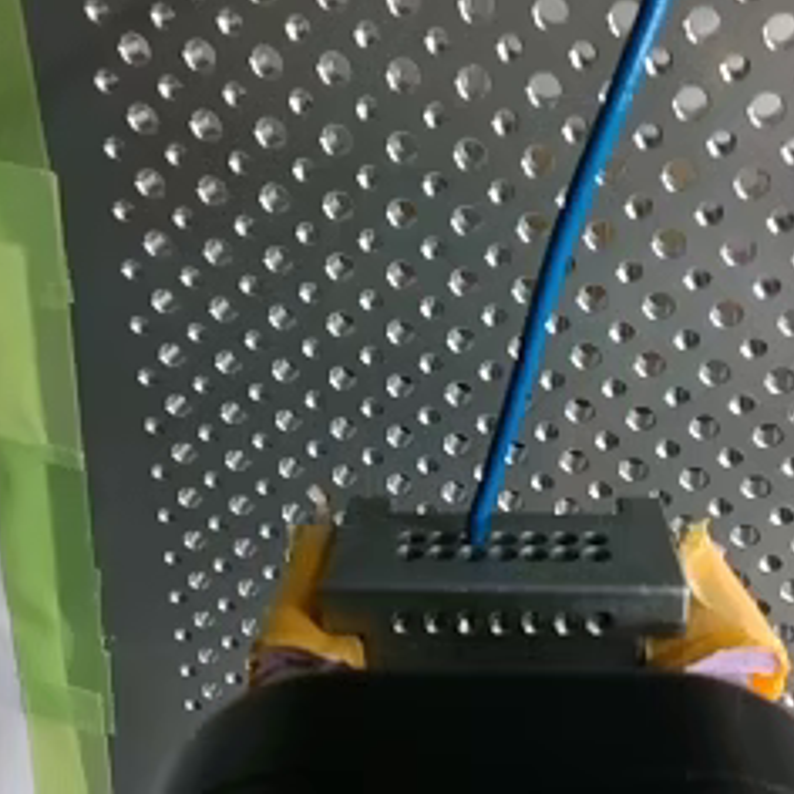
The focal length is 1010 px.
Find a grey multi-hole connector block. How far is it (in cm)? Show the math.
Location: (570, 583)
Edges: (324, 576), (681, 576)
Span in pixels = 681 − 324 = 357 px
Actual span ≈ 4.0 cm
Distance from the camera = focal length × actual span / span in pixels = 1010 × 4.0 / 357 = 11.3 cm
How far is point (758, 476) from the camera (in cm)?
32.9
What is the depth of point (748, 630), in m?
0.115
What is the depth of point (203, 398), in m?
0.352
